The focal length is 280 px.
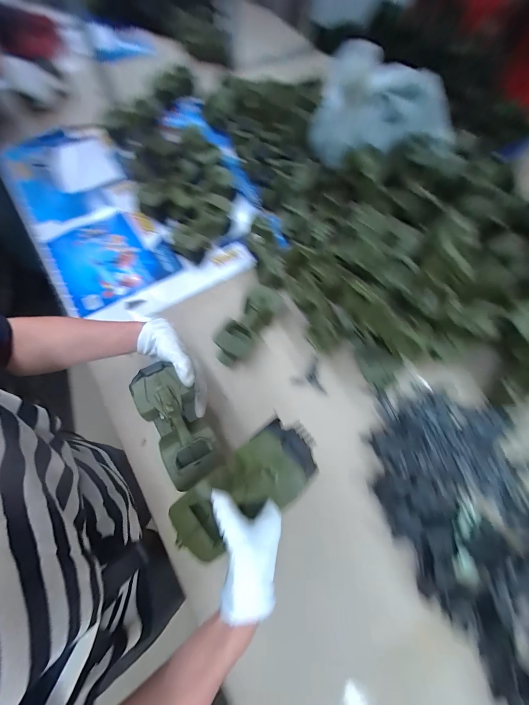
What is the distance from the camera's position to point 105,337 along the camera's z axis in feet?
1.361

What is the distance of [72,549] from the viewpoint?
234mm

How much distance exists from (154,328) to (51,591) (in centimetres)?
31.8

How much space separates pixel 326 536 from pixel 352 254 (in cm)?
55.6

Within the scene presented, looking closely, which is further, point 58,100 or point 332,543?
point 58,100

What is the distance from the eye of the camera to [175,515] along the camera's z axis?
33.0cm

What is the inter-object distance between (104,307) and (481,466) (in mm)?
835

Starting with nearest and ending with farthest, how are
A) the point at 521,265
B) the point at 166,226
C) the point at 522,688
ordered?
the point at 522,688 → the point at 521,265 → the point at 166,226

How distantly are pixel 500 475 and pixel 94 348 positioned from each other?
0.729 metres

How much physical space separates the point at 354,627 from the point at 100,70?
153.3cm

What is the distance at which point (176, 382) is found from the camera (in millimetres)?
398

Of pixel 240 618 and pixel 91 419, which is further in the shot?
pixel 91 419

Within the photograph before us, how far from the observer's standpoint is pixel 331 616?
0.471 m

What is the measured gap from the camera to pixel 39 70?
0.836 meters

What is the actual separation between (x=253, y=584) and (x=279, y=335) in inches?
16.84

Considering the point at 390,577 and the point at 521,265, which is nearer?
the point at 390,577

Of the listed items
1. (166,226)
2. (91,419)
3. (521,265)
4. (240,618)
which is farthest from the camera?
(166,226)

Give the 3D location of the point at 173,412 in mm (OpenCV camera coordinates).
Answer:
(-125, 83, 380)

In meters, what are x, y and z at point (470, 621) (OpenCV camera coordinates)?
(0.319, 0.417, 0.430)

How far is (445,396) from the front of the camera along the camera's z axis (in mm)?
553

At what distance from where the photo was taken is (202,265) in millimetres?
666

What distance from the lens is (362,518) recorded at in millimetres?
528

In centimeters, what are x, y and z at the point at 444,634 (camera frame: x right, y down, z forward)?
(27.6, 43.3, 42.5)
